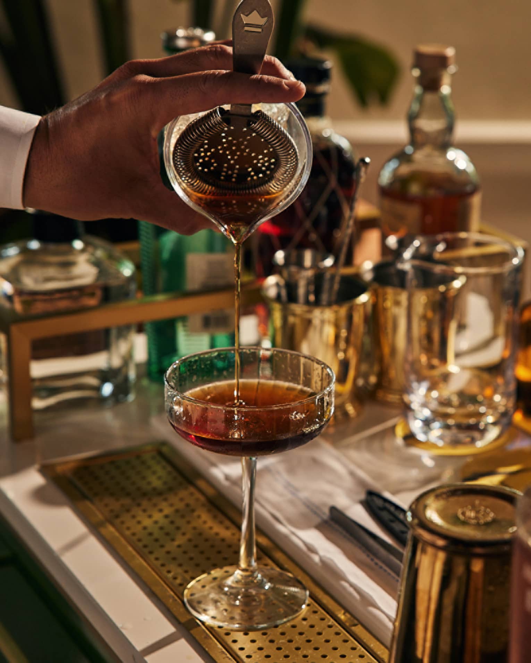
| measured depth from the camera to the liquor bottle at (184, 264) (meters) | 1.189 |
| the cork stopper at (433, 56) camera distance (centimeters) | 119.2 |
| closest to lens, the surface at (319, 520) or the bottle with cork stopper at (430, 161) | surface at (319, 520) |
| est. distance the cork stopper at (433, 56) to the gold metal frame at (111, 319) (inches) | 13.3 |
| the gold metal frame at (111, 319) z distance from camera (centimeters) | 113.0 |
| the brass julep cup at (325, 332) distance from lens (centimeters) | 110.5 |
